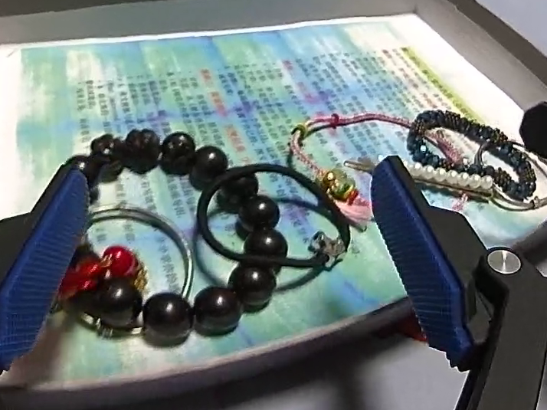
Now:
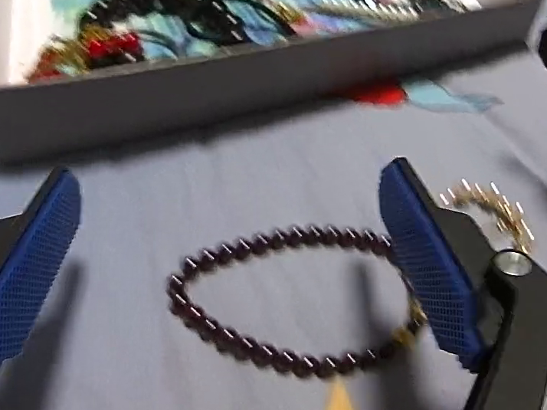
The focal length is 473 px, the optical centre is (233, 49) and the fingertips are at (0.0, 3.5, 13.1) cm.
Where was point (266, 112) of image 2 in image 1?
[304, 365]
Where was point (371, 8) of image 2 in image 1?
[436, 167]
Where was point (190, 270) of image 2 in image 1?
out of view
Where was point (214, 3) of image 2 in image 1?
[238, 173]
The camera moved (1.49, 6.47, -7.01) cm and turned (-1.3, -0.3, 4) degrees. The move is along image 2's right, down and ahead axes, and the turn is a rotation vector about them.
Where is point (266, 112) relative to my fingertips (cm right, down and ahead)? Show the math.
Match in image 1: (304, 365)
Lens distortion: too large to triangulate
Estimated depth ≈ 18.7 cm
Right of the camera = (x - centre x) · depth / focal length = (266 - 233) · 18.7 / 473 = 1.3 cm
Down from the camera = (y - centre y) · depth / focal length = (112 - 49) · 18.7 / 473 = 2.5 cm
From the fingertips = (right, down, depth) - fingertips = (1.3, 2.5, 18.7) - (0.0, 3.5, 13.1) = (1.3, -1.0, 5.6) cm
Between the fingers? no
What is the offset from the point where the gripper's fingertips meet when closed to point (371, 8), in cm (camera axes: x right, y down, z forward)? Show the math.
Match in image 1: (436, 167)
Lens distortion: significant, but it mostly cancels in the depth
Without the rotation = (436, 167) rotated by (1.3, 0.3, -4) degrees = (445, 141)
Disparity in y = 141 - 8 = 133 px
Pixels from centre = 141 - 49 = 92 px
Depth = (focal length · move down - pixels from centre · move ahead) / disparity = (473 · 6.47 - 92 · (-7.01)) / 133 = (3060.31 - (-644.92)) / 133 = 3705.23 / 133 = 27.9 cm
Right of the camera ≈ 8.4 cm
Down from the camera ≈ -2.5 cm
From the fingertips = (right, down, depth) - fingertips = (8.4, -2.5, 27.9) - (0.0, 3.5, 13.1) = (8.4, -6.0, 14.8) cm
Between the fingers? no
